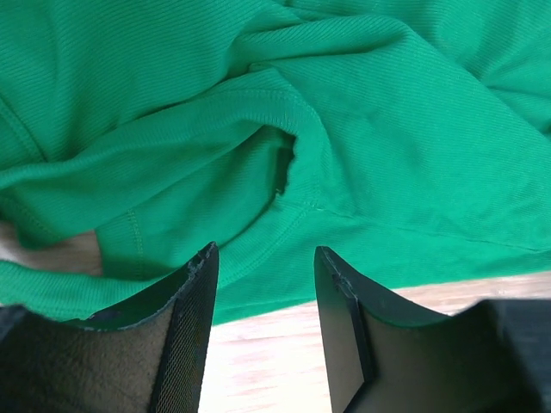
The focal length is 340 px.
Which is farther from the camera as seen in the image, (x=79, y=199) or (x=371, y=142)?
(x=371, y=142)

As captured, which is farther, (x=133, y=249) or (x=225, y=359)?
(x=225, y=359)

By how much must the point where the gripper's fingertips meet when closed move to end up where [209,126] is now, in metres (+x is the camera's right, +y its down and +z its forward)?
(-0.026, -0.055, 0.001)

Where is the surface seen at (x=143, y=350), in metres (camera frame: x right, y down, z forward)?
(-0.023, 0.025, 0.059)

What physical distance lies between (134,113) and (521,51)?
0.743ft

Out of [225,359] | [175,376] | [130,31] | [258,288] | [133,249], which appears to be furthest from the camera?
[225,359]

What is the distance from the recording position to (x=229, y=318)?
0.219m

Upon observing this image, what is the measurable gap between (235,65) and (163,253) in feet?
0.357

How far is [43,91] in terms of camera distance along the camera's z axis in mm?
148

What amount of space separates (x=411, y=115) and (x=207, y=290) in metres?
0.139

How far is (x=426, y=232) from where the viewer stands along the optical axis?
233mm

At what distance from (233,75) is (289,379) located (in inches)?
8.58

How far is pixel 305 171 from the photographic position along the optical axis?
0.612ft

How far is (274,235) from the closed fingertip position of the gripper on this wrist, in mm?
58

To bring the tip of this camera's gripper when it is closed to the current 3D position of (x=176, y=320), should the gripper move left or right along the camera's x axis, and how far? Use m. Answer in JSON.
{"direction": "left", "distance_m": 0.020}

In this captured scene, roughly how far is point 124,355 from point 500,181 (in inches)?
9.85

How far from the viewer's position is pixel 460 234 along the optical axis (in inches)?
9.53

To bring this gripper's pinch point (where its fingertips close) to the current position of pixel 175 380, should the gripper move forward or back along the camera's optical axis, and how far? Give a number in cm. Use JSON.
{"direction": "back", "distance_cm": 7.1}

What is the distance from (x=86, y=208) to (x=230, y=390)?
0.542 ft

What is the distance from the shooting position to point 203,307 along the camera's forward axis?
0.362 feet

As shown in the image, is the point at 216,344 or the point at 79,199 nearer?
the point at 79,199

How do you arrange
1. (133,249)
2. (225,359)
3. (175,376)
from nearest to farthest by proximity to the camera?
(175,376) < (133,249) < (225,359)

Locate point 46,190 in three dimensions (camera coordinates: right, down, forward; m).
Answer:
(-0.107, -0.008, 0.156)

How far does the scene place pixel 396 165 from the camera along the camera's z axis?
0.200m

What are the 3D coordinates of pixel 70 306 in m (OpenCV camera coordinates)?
(-0.101, 0.048, 0.163)

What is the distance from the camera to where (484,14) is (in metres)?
0.190

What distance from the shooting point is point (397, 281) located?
0.241 m
